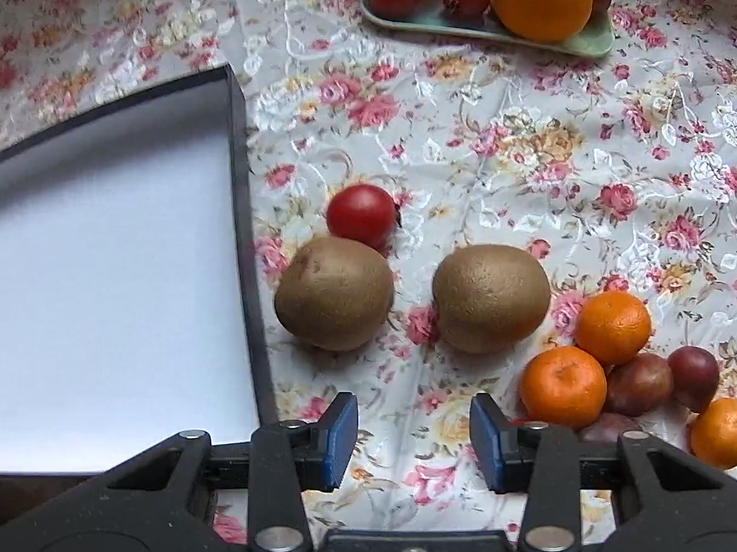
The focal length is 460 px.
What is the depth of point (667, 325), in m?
0.243
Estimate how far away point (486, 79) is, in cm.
27.1
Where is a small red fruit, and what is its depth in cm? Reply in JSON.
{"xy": [361, 215], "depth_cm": 22.1}
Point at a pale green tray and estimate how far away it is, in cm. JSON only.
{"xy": [591, 42], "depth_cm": 28.3}
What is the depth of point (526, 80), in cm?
27.4
